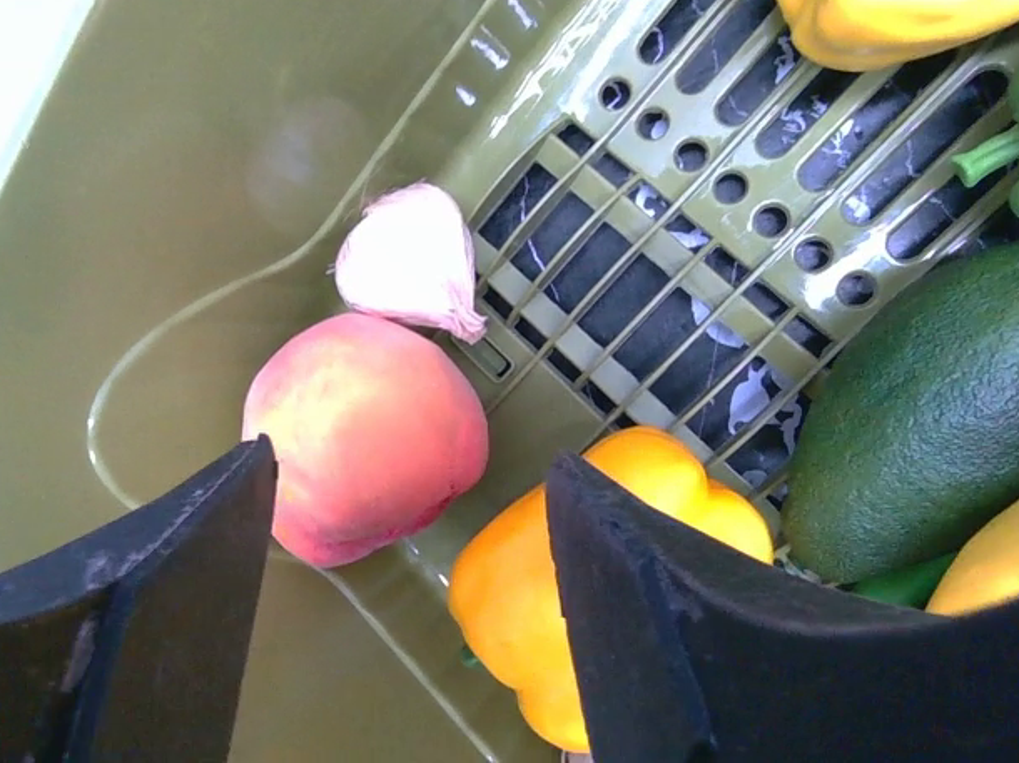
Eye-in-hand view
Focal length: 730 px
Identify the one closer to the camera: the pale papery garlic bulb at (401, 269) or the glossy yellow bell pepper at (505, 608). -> glossy yellow bell pepper
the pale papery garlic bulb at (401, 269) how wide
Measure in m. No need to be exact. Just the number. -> 0.04
